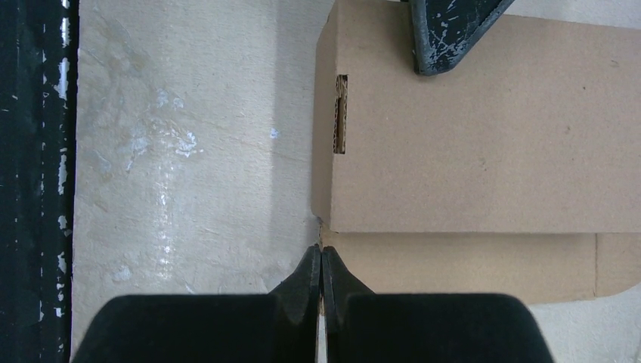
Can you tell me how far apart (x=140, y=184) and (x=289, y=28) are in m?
0.11

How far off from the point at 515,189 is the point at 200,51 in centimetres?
16.2

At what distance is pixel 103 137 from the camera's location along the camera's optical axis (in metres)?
0.16

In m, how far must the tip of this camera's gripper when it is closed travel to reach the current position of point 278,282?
0.05

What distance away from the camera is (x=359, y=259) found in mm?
184

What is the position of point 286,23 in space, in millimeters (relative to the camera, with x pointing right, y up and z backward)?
(-21, 84, -169)

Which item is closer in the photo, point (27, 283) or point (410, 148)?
point (410, 148)

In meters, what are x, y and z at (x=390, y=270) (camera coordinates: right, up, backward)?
(0.036, -0.048, -0.188)

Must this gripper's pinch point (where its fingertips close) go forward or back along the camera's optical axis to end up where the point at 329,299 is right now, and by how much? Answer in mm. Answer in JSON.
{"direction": "back", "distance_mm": 63}

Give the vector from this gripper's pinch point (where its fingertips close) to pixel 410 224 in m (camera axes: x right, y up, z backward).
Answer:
(0.036, 0.010, 0.015)

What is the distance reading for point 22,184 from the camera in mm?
157

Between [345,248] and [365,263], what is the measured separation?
15 millimetres

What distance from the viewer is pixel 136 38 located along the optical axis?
16.0cm

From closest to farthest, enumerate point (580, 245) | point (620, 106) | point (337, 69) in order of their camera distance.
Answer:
point (337, 69) < point (620, 106) < point (580, 245)

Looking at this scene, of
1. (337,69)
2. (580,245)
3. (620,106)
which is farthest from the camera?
(580,245)

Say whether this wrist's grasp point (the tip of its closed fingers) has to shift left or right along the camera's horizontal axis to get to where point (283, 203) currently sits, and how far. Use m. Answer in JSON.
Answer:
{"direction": "left", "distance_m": 0.021}

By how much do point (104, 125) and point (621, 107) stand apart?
24.3cm

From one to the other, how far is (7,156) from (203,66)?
10.2 centimetres

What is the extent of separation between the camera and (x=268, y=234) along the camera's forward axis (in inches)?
7.07

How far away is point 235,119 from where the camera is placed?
171 mm

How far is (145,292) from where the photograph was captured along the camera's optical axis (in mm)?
174

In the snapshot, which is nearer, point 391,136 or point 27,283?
point 391,136

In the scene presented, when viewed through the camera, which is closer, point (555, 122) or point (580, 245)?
point (555, 122)

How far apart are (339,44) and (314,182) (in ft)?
0.23

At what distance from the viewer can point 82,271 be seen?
16.8 cm

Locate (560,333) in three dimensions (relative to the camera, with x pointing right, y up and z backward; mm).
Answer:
(155, -97, -214)

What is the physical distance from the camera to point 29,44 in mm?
151
